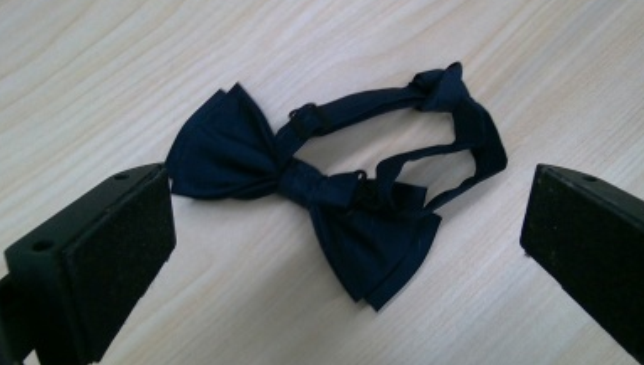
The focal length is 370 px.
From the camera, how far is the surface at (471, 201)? ~0.165 m
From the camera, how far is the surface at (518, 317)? ~0.155 m
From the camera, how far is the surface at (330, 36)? ~0.179 m
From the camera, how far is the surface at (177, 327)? ~0.156 m
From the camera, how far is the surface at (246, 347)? ~0.154 m
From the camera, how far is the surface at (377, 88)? ~0.174 m
